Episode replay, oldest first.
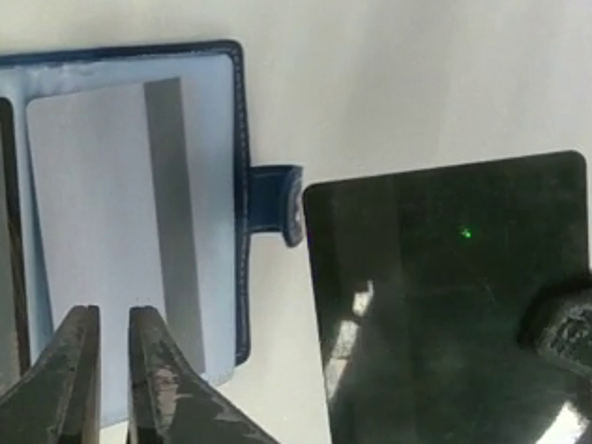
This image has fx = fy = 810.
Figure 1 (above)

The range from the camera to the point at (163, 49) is twenty-two centimetres.
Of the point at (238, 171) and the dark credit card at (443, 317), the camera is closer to the dark credit card at (443, 317).
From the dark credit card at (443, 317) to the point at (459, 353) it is one centimetre.
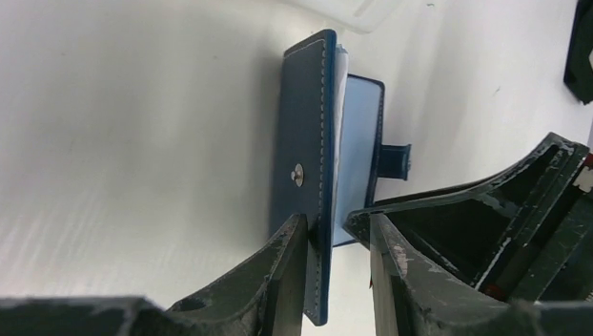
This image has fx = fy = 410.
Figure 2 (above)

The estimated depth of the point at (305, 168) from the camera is sixteen centimetres.
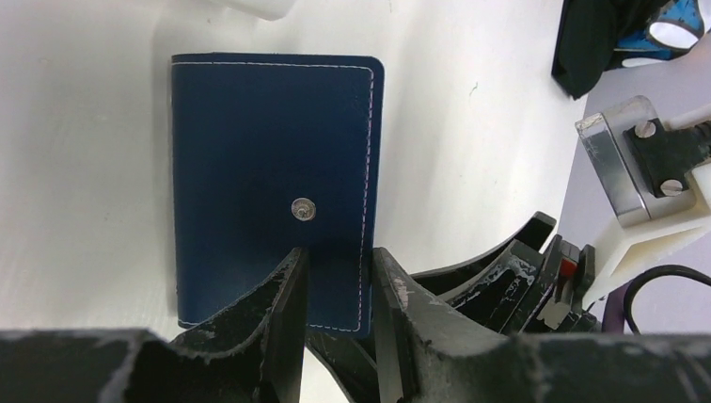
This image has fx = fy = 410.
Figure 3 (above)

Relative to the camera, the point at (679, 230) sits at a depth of thirteen centimetres.
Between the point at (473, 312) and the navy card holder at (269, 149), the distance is nine centimetres.
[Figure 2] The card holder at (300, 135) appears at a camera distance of sixteen centimetres.
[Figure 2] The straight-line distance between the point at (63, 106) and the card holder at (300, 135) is eight centimetres.
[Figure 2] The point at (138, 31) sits sixteen centimetres from the camera.
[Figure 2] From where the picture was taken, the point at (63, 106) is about fifteen centimetres away.
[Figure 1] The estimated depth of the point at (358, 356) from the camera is eighteen centimetres.
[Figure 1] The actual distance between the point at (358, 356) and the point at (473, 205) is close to four centimetres.
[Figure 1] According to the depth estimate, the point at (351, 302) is seventeen centimetres from the camera.
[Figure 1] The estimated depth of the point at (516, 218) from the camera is seventeen centimetres.
